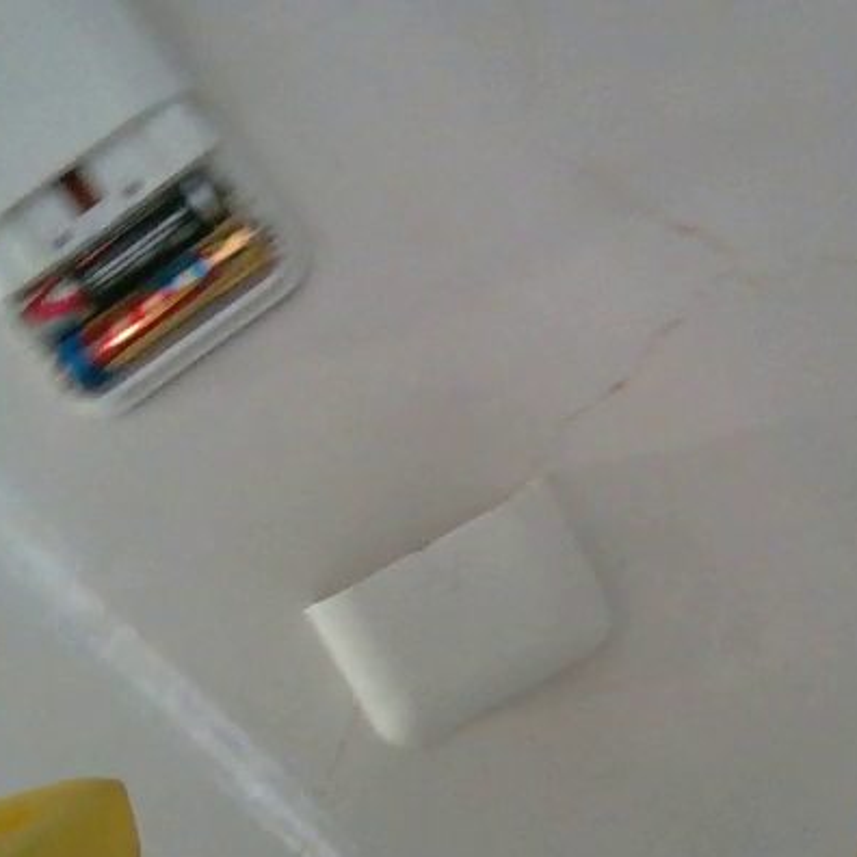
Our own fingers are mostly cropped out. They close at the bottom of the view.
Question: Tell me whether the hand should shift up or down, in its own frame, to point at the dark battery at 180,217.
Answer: up

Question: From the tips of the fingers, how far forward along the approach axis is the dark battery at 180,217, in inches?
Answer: 3.6 in

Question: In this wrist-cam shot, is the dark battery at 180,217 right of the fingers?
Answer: no

